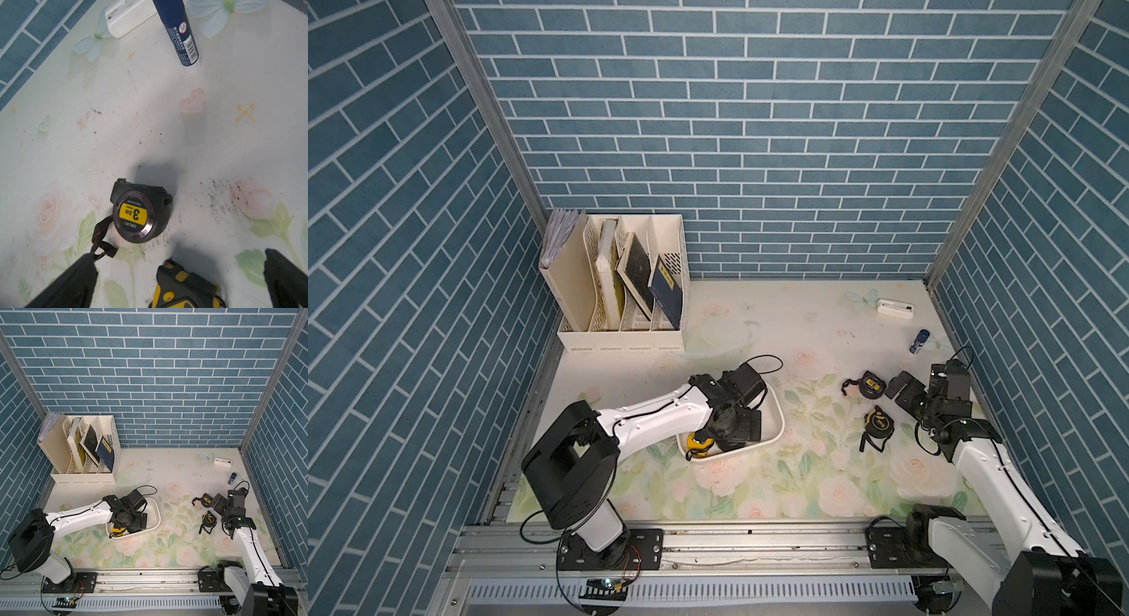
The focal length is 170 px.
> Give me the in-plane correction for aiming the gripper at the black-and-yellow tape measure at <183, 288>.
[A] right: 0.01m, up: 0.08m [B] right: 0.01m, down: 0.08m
B
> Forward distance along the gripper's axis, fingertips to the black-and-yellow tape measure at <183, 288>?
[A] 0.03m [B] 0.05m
A
